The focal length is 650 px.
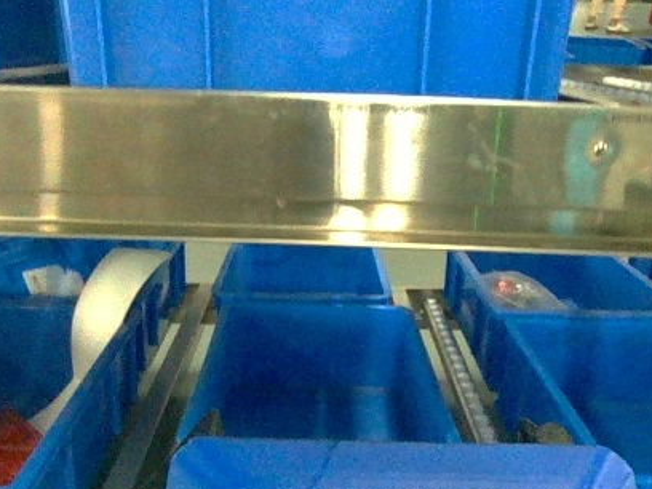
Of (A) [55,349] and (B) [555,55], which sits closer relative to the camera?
(B) [555,55]

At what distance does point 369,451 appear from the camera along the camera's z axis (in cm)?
6.6

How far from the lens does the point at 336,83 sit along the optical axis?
41.7 cm

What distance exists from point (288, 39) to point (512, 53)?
14.0 centimetres

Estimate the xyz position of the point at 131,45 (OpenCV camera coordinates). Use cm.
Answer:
(-11.9, -12.2, 40.5)

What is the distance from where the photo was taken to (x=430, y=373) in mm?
870

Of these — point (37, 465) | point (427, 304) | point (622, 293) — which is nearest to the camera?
point (37, 465)

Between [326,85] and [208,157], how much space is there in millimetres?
87

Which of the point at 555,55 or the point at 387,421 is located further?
the point at 387,421

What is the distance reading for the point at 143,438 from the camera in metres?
0.954

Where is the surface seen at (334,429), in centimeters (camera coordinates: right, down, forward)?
(1.4, 30.0, 102.7)

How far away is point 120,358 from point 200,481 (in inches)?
38.31

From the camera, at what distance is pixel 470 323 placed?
130.8 centimetres

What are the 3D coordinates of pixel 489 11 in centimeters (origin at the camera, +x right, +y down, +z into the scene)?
(9.9, -14.1, 40.6)

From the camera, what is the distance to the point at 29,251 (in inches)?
42.91

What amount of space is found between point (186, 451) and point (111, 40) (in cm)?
38.5

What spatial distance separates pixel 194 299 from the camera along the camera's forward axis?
4.984 ft

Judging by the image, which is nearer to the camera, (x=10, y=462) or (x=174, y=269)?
(x=10, y=462)

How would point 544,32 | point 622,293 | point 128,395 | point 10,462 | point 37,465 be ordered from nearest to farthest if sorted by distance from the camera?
point 544,32 < point 37,465 < point 10,462 < point 128,395 < point 622,293

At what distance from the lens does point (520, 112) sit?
415 mm

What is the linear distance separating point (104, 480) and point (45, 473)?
191 millimetres

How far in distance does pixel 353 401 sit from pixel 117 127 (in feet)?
2.614

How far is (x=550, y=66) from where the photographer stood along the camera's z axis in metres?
0.417
